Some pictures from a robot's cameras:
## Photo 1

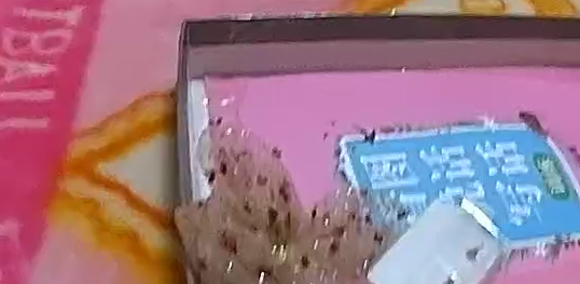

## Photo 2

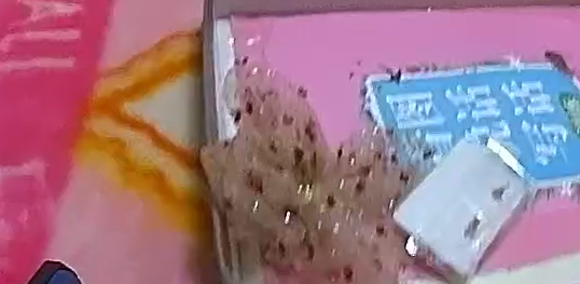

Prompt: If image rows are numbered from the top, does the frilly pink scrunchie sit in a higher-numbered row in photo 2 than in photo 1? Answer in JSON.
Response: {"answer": "no"}

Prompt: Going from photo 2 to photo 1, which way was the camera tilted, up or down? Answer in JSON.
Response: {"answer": "up"}

